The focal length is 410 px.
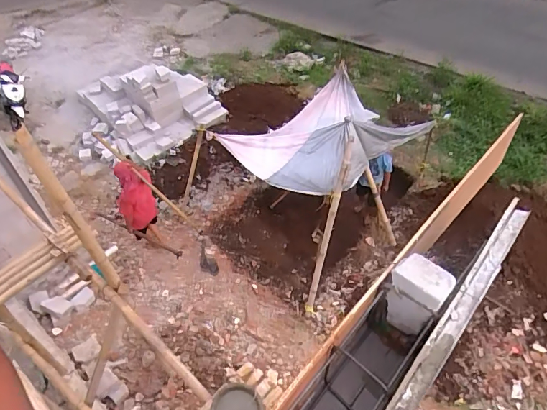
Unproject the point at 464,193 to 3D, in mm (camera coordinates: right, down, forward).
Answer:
(520, -31, 1140)

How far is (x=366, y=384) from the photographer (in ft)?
3.205

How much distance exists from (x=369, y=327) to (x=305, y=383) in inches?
11.87

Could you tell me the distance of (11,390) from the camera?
35.0 cm

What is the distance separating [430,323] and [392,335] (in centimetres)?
14.5

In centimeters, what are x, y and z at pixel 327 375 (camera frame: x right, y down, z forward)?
(12.3, 39.3, 96.1)

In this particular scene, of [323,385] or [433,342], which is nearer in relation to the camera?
[433,342]

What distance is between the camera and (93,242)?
256.4 centimetres

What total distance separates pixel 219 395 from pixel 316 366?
1.527 meters

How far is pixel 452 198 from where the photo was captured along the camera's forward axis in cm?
107.9

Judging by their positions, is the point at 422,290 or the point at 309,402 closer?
the point at 422,290

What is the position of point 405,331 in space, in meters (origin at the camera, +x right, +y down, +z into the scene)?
(0.302, 0.293, 0.967)

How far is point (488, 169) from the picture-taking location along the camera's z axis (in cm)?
123.5

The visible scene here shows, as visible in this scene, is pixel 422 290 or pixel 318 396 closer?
pixel 422 290

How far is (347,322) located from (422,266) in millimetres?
199

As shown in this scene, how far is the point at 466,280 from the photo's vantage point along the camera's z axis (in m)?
0.898

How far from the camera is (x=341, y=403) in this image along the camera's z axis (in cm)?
93.5

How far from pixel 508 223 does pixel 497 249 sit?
0.281 feet

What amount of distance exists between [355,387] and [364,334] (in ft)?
0.410

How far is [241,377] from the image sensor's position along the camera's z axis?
7.398 ft

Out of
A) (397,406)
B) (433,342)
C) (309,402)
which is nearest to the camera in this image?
(397,406)

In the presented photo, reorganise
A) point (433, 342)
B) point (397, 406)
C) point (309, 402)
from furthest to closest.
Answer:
point (309, 402) > point (433, 342) > point (397, 406)

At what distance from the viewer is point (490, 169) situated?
123.8cm
